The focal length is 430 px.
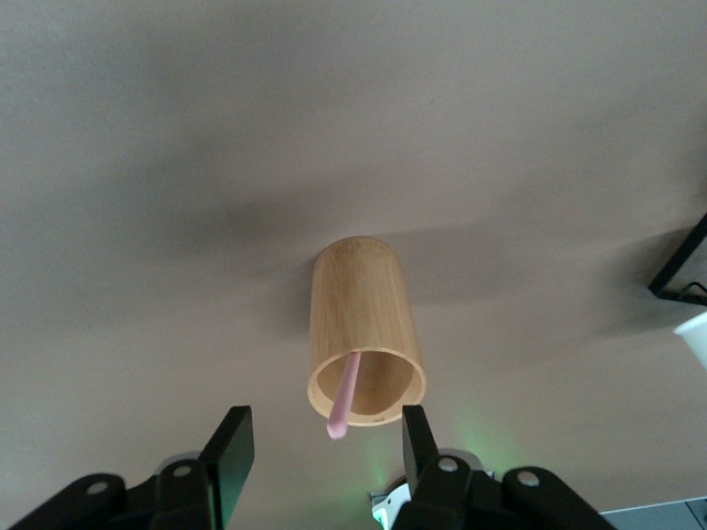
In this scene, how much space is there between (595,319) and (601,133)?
20.5cm

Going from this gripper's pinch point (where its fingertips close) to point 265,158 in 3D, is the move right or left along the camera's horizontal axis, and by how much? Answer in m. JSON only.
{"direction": "left", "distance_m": 0.056}

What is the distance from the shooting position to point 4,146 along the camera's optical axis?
0.977 feet

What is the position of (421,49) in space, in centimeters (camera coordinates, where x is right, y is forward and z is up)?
(4.2, 27.4, 14.0)

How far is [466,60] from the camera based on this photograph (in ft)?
0.915

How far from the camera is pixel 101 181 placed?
317mm

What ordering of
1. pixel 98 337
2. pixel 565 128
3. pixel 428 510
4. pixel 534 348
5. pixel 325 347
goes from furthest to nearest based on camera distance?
1. pixel 534 348
2. pixel 98 337
3. pixel 565 128
4. pixel 325 347
5. pixel 428 510

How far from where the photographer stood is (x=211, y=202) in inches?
13.09

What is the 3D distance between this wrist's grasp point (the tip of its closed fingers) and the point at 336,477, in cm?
49.8

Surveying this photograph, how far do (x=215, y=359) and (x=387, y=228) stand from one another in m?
0.230

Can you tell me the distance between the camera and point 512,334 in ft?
1.446

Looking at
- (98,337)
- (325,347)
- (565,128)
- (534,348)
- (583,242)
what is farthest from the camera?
(534,348)

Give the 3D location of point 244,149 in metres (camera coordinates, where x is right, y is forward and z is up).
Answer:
(-0.081, 0.308, 0.085)

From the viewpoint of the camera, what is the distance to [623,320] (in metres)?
0.437

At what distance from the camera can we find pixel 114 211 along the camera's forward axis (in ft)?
1.092

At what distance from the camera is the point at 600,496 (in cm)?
68.1

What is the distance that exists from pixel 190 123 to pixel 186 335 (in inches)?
8.40

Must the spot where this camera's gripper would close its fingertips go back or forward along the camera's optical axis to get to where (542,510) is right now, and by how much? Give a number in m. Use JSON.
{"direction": "back", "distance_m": 0.071}

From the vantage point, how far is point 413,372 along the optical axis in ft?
0.974

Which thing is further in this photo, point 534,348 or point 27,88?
point 534,348

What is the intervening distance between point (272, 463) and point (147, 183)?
412 mm

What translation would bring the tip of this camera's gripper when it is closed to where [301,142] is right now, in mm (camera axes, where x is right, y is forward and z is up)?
(-29, 144, 149)

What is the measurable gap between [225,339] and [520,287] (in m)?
0.290

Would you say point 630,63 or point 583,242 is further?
point 583,242

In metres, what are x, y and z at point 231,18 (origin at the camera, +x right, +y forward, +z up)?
(-0.076, 0.258, 0.151)

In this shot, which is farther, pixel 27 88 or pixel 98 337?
pixel 98 337

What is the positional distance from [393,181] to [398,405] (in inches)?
6.57
